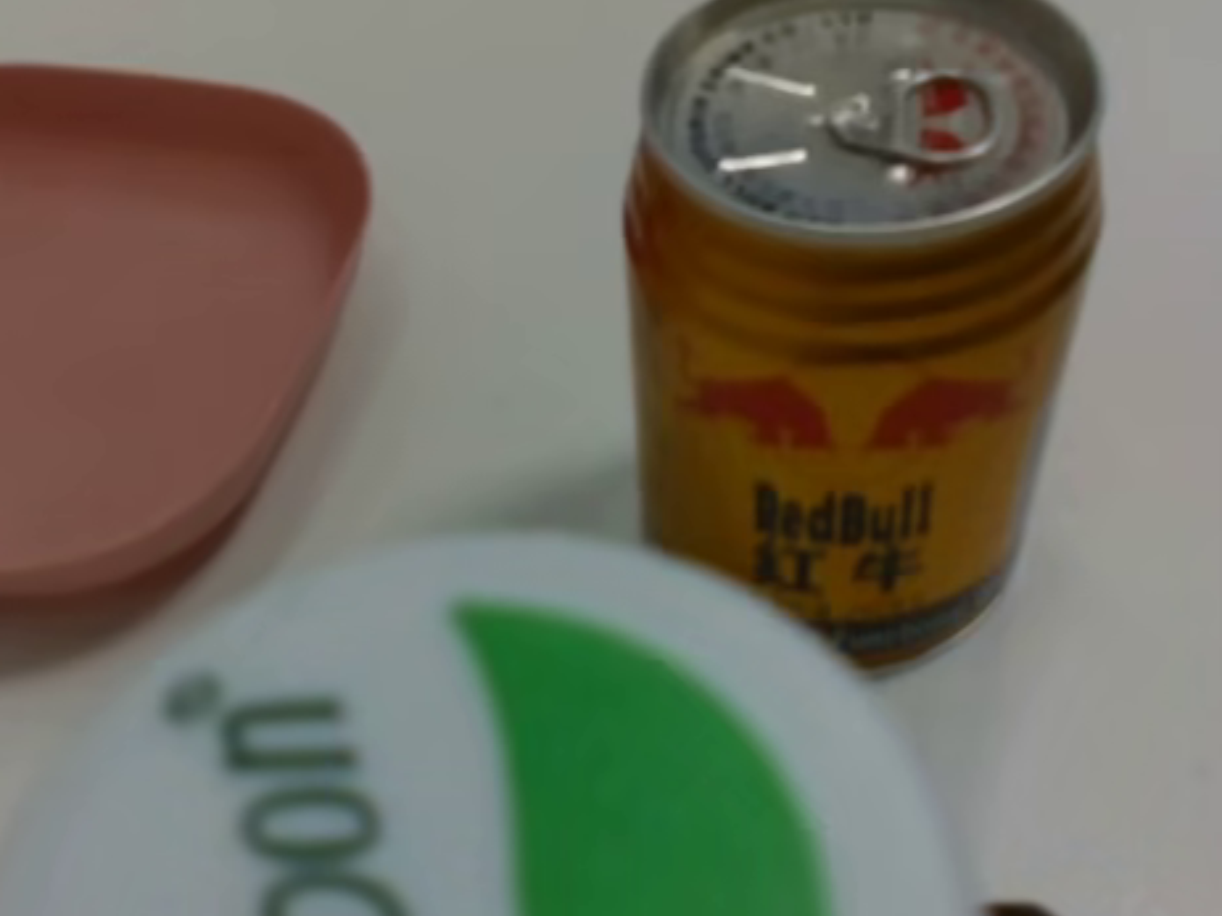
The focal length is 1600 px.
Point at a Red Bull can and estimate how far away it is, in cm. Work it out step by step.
Position in the image: (867, 209)
Opposite edges: (634, 324), (1072, 324)
Size in pixels = 1072 - 634 = 438 px
True size ~ 5.3 cm
Depth = focal length * true size / size in pixels = 1600 * 5.3 / 438 = 19.4 cm
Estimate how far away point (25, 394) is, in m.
0.295
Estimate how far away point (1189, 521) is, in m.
0.256
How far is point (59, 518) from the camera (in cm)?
27.2
